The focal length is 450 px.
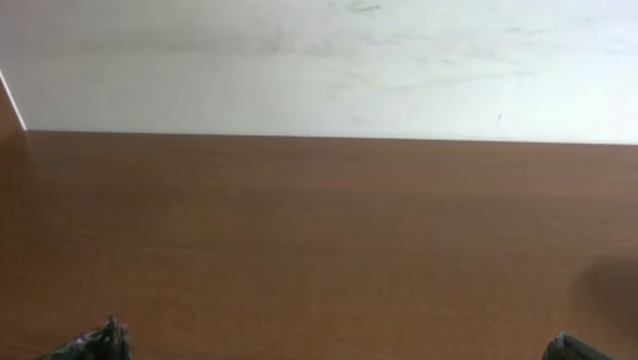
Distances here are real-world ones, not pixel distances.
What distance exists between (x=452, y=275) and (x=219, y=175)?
0.305 m

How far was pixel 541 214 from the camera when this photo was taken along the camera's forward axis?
1.447 feet

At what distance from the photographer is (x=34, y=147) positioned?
64.8 centimetres

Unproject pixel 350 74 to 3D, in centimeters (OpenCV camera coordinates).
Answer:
(4.3, -14.0, 59.6)

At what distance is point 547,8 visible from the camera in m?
0.521

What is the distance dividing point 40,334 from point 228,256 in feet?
0.494

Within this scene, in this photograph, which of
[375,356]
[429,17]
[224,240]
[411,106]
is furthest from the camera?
[411,106]

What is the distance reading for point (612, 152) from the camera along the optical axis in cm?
55.9

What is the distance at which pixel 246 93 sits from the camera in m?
0.631

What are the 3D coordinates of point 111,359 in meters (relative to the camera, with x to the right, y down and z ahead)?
(-0.042, 0.036, 0.089)

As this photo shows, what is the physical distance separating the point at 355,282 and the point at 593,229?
0.245m

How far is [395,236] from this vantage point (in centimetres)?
42.1

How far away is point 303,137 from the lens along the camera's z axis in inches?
25.34

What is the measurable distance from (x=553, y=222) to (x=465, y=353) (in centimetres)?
20.4

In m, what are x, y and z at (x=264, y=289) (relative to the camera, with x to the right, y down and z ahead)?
(-0.044, 0.090, 0.363)

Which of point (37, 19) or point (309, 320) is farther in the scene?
point (37, 19)

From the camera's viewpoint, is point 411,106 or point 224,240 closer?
point 224,240

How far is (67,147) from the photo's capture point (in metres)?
0.643

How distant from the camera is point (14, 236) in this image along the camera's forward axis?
17.58 inches

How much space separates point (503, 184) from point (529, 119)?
14.2cm

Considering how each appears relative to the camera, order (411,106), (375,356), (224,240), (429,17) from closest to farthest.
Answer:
(375,356) → (224,240) → (429,17) → (411,106)

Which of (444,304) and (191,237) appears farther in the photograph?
(191,237)

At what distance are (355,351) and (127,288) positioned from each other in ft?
0.650
